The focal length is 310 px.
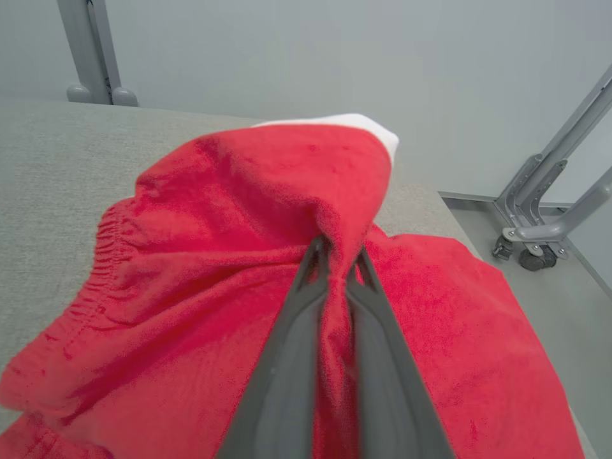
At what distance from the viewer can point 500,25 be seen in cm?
52.4

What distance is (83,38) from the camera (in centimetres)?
50.2

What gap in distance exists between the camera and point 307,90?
1.952ft

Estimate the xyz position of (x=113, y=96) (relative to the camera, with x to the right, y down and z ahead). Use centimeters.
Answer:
(-33.6, -23.4, 57.0)

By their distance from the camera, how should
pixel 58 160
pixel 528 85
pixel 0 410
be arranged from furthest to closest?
pixel 528 85 → pixel 58 160 → pixel 0 410

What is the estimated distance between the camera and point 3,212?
0.202 metres

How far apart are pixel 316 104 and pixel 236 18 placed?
19.5 centimetres

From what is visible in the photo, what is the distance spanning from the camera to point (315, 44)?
1.774 ft

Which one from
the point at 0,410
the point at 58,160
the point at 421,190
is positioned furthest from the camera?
the point at 421,190

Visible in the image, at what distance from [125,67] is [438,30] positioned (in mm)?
547

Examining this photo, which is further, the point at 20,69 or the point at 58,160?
the point at 20,69

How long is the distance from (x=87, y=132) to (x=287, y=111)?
40.4 centimetres

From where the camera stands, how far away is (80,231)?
0.201m

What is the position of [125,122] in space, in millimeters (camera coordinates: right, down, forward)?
(-165, -99, 300)

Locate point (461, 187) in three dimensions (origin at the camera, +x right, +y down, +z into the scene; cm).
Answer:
(41.9, -11.4, 80.1)

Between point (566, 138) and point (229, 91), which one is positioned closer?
point (229, 91)

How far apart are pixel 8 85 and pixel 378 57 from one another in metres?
0.624

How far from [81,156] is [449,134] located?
678 mm

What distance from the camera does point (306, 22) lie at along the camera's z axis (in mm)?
517

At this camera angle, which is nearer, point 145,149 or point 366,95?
point 145,149

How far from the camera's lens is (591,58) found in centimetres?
57.3

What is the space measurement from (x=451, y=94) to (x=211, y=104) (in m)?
0.479

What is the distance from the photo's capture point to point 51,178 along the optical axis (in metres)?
0.230
